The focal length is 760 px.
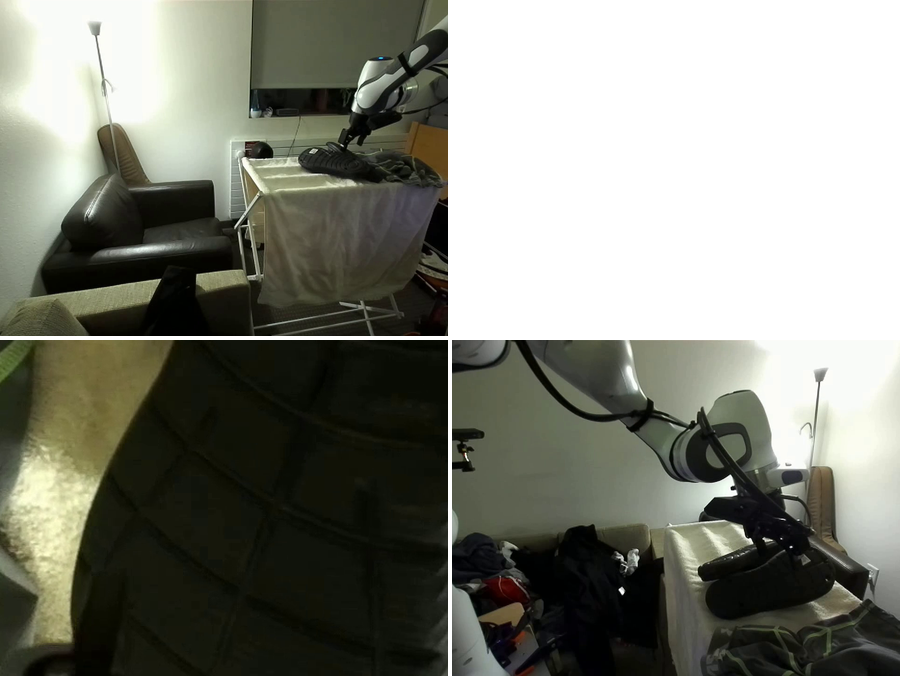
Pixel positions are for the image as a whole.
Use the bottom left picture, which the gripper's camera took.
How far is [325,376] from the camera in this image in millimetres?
162

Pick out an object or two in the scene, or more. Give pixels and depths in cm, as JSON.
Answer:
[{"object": "sole", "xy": [316, 435], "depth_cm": 16.5}]

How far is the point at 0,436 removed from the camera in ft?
0.791

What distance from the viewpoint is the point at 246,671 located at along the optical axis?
0.183m

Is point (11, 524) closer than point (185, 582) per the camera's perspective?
No

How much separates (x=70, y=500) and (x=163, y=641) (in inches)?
3.35

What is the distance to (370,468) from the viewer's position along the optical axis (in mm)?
161

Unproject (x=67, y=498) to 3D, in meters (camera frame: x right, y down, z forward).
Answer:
(-0.054, -0.003, 0.262)

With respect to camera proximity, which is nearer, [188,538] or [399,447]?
[399,447]

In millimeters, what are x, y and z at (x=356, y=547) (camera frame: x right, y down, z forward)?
(28, 9, 166)

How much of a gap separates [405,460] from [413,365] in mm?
19

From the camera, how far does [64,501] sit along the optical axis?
0.263m

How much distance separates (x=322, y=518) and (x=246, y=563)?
0.073ft

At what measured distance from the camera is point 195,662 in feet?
0.627

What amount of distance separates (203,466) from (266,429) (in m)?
0.020

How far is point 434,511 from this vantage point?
0.159 metres

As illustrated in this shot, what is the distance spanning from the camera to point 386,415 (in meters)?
0.157

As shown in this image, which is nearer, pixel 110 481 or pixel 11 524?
pixel 110 481
